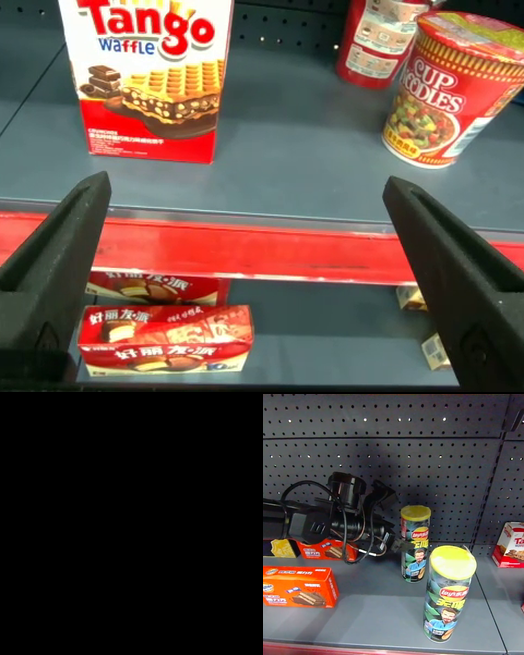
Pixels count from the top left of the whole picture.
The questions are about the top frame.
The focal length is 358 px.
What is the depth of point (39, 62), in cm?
38.7
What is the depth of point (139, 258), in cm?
26.2
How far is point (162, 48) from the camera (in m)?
0.23
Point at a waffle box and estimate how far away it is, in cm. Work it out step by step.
Position in the image: (149, 71)
Opposite edges: (74, 81), (222, 81)
Size in the image = 222 - 74 = 148 px
Actual size: about 10.3 cm
Distance = focal length * actual size / size in the image = 358 * 10.3 / 148 = 24.9 cm
